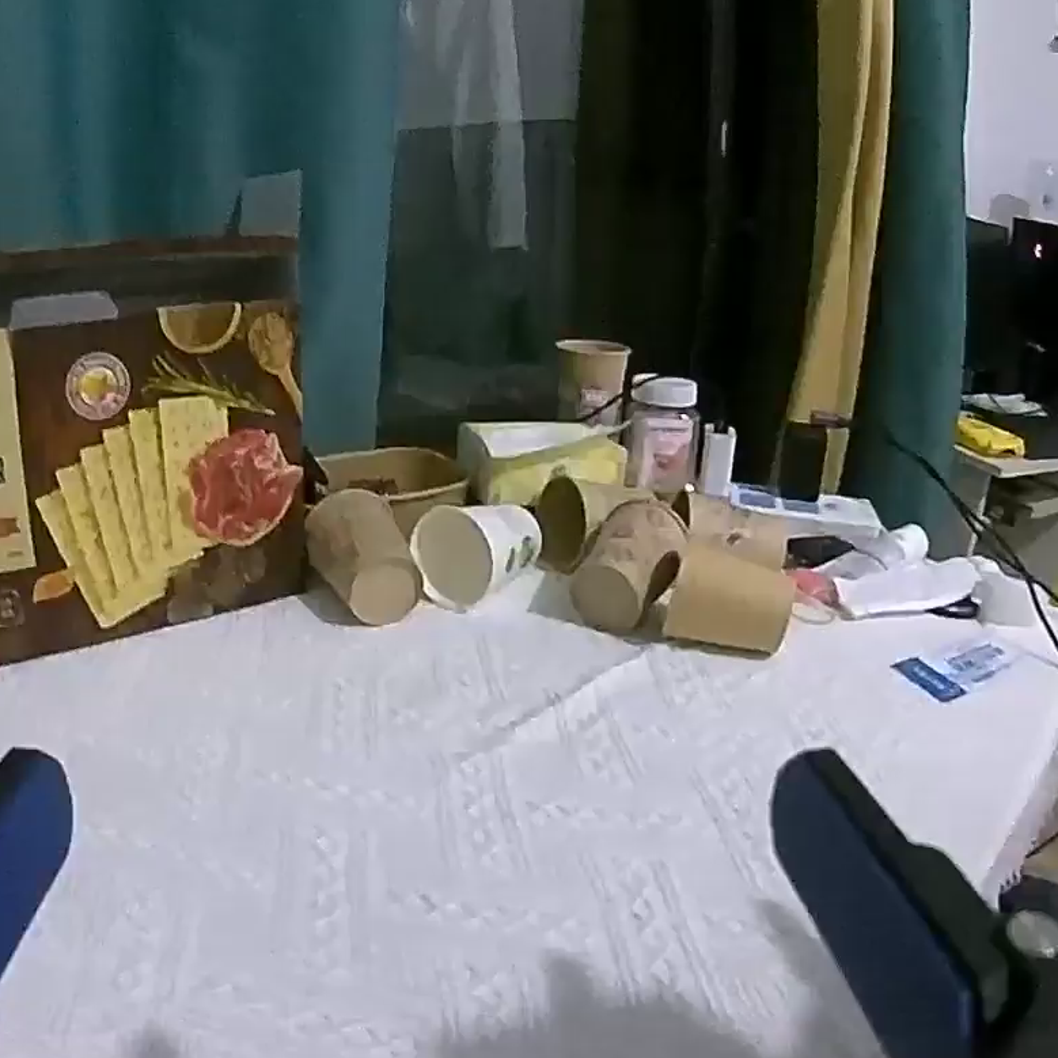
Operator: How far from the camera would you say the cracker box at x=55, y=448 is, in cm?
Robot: 48.9
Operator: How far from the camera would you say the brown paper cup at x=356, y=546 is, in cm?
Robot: 58.6
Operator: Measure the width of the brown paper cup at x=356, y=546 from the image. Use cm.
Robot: 6.5
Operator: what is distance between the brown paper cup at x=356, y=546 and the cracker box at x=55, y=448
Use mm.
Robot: 218
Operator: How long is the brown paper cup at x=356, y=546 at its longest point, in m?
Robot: 0.106
